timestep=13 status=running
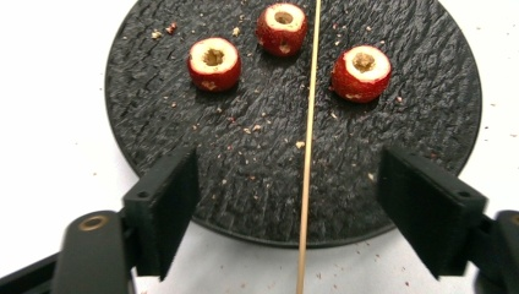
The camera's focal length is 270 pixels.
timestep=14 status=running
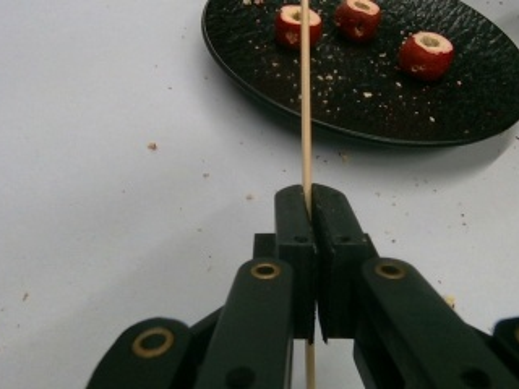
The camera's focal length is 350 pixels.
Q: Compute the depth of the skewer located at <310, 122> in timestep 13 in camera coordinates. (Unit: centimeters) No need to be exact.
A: 15 centimetres.
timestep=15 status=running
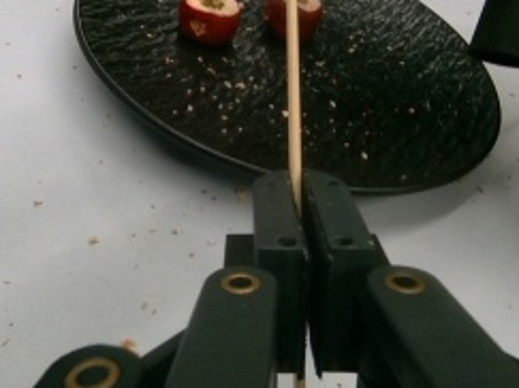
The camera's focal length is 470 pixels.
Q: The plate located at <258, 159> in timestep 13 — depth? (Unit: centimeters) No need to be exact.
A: 14 centimetres.
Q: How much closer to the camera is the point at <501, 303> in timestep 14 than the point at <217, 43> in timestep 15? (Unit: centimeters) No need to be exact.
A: 8 centimetres.
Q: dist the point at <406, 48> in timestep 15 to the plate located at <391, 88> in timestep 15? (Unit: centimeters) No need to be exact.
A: 4 centimetres.
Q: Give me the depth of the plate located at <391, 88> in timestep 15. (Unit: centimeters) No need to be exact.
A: 24 centimetres.
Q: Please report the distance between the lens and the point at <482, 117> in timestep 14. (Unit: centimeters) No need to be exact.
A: 19 centimetres.
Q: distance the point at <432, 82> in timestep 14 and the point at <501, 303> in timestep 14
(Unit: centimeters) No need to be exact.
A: 14 centimetres.
